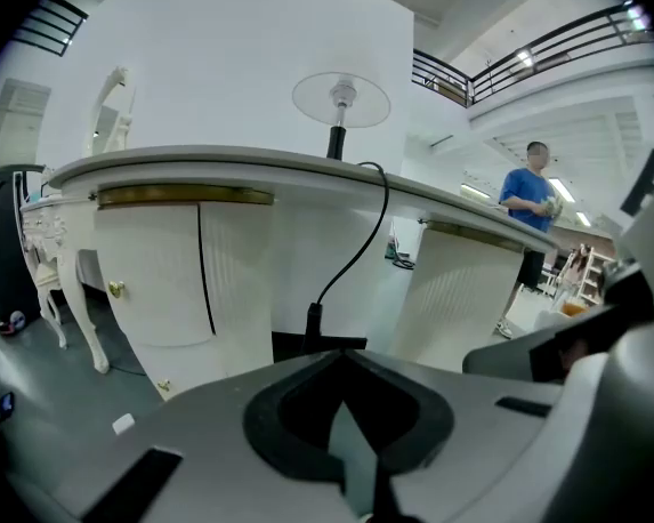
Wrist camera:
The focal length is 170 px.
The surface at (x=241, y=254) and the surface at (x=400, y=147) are 73.4 centimeters apart.
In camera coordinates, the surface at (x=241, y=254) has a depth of 29.0 centimeters.
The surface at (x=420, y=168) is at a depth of 312.3 centimeters.
